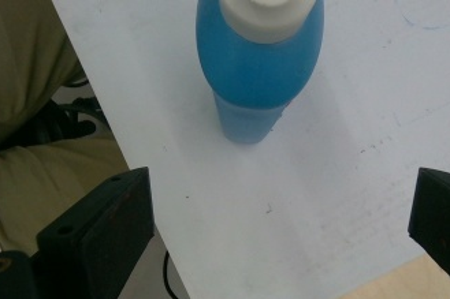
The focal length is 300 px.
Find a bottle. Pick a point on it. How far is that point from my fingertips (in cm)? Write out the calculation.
Where the fingertips would meet: pixel (276, 180), depth ≈ 11.2 cm
Bottle: pixel (257, 67), depth ≈ 11.2 cm
Ahead = object depth − fingertip depth = 11.2 − 11.2 = 0.0 cm
Right of the fingertips ≈ -0.7 cm
Down from the fingertips ≈ -4.3 cm
Distance = √(ahead² + right² + down²) = √(0.0² + (-0.7)² + (-4.3)²) = 4.4 cm
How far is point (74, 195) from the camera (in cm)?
37.6
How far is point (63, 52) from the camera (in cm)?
43.1
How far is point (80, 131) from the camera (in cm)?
57.3
